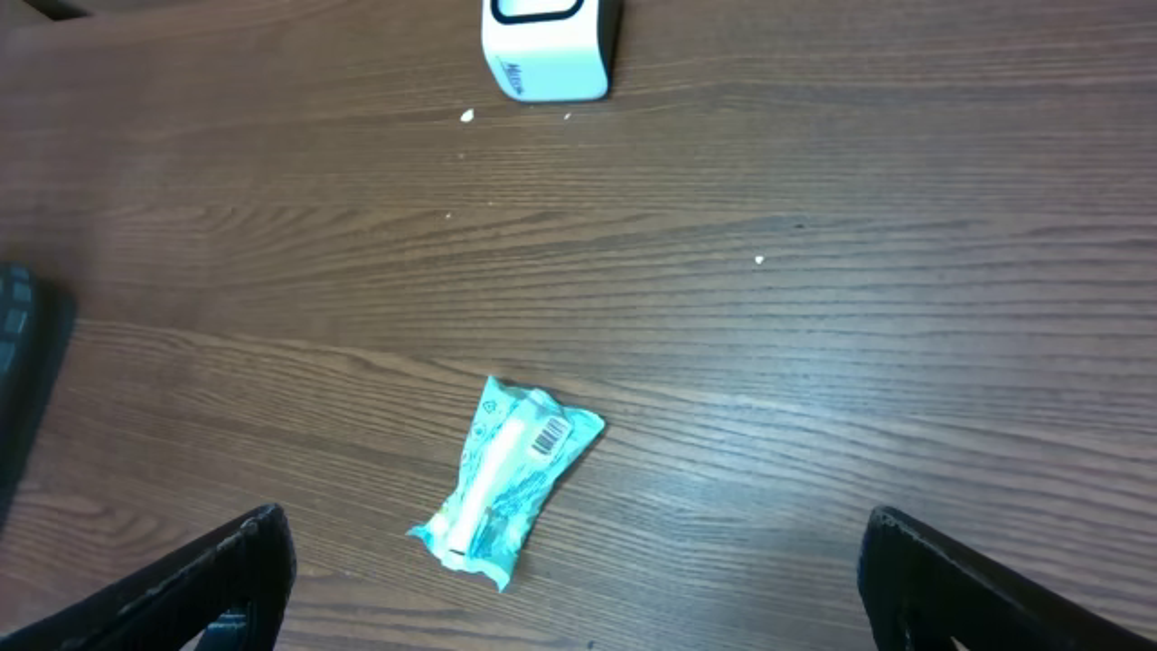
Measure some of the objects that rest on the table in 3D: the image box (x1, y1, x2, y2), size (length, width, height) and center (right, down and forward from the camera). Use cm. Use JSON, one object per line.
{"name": "teal plastic packet", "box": [409, 378, 604, 591], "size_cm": [11.8, 7.5, 4.6], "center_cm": [-4.3, 9.9, 37.4]}

